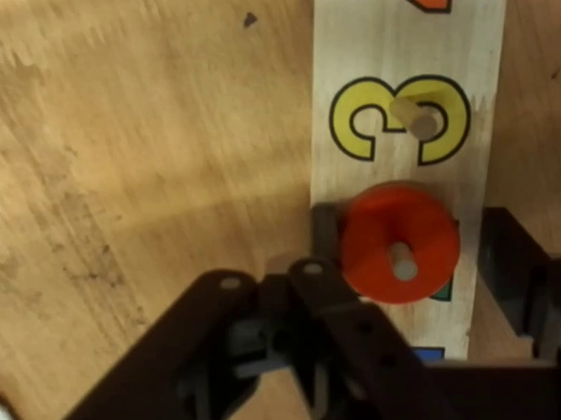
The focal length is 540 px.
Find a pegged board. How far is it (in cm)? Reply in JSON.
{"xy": [407, 27], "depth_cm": 16.1}
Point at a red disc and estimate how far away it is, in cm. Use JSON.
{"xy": [396, 213], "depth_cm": 16.0}
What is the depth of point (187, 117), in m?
0.173
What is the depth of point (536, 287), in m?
0.129
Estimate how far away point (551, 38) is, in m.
0.164
